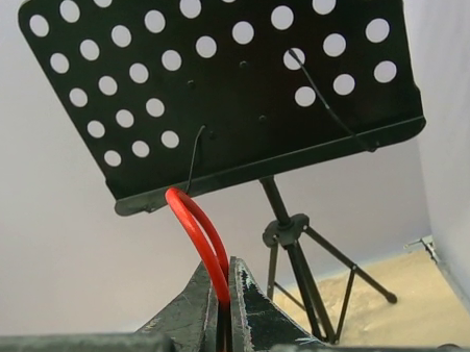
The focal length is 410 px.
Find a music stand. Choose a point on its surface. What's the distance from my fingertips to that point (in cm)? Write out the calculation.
Where the fingertips would meet: at (225, 267), depth: about 14.9 cm
Music stand: at (154, 52), depth: about 45.3 cm
Forward = object depth - fingertip depth = 45.3 - 14.9 = 30.4 cm
Right of the fingertips: about -8.1 cm
Down from the fingertips: about -20.1 cm
Distance = sqrt(forward^2 + right^2 + down^2) = sqrt(30.4^2 + (-8.1)^2 + (-20.1)^2) = 37.3 cm
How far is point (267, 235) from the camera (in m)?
0.621
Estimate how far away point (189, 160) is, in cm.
52.0
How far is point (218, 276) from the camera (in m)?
0.111
